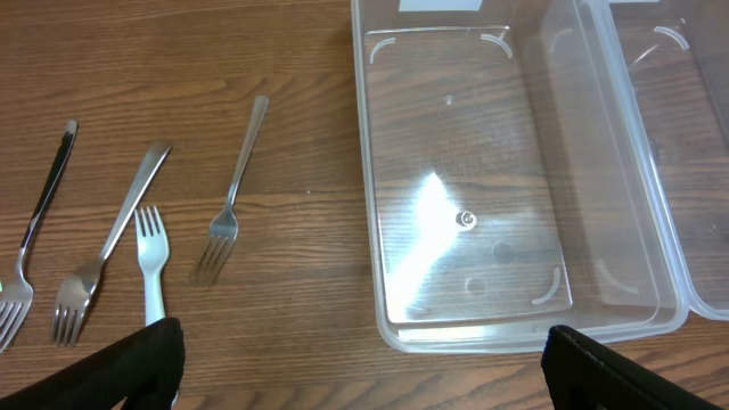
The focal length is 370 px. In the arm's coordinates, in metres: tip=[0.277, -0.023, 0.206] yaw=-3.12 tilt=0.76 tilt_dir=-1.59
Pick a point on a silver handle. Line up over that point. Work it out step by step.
Silver handle: at (157, 152)
Where the gripper would land: (355, 326)
Gap right in the picture ≈ -0.182 m
Gap up in the picture ≈ 0.150 m
Picture right, in the arm's axes = (cos(yaw), sin(yaw)) = (cos(-3.12), sin(-3.12)) = (-1.000, -0.022)
Picture up, in the arm's axes = (-sin(yaw), cos(yaw)) = (0.022, -1.000)
Move = gap right × picture right + gap up × picture up = -0.182 × (-1.000, -0.022) + 0.150 × (0.022, -1.000) = (0.185, -0.146) m
Target = tip + move = (0.277, -0.023) + (0.185, -0.146) = (0.462, -0.169) m
Distance to move = √(0.185² + (-0.146)²) = 0.236 m
Lined up to begin with (within 0.02 m)? 0.236 ≥ 0.02, so no
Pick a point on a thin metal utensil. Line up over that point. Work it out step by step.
Thin metal utensil: at (223, 226)
Where the gripper would land: (355, 326)
Gap right in the picture ≈ -0.114 m
Gap up in the picture ≈ 0.081 m
Picture right, in the arm's axes = (cos(yaw), sin(yaw)) = (cos(-3.12), sin(-3.12)) = (-1.000, -0.022)
Picture up, in the arm's axes = (-sin(yaw), cos(yaw)) = (0.022, -1.000)
Move = gap right × picture right + gap up × picture up = -0.114 × (-1.000, -0.022) + 0.081 × (0.022, -1.000) = (0.116, -0.078) m
Target = tip + move = (0.277, -0.023) + (0.116, -0.078) = (0.393, -0.101) m
Distance to move = √(0.116² + (-0.078)²) = 0.140 m
Lined up to begin with (within 0.02 m)? 0.140 ≥ 0.02, so no
